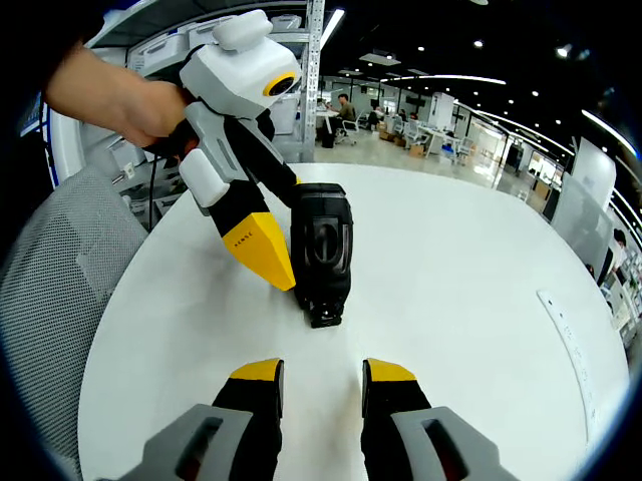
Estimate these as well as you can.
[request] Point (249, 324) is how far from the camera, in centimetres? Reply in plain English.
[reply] About 15.8 centimetres from the camera.
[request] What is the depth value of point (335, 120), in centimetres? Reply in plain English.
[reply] That's 373.5 centimetres.
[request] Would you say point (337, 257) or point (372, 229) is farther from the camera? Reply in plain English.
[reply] Point (372, 229), it's more distant.
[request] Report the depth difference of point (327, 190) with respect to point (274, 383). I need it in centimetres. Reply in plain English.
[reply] Point (327, 190) is 8.8 centimetres farther back.
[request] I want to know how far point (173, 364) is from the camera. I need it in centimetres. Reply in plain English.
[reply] Its depth is about 11.9 centimetres.
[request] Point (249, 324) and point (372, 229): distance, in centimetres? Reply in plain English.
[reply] They're about 19.2 centimetres apart.
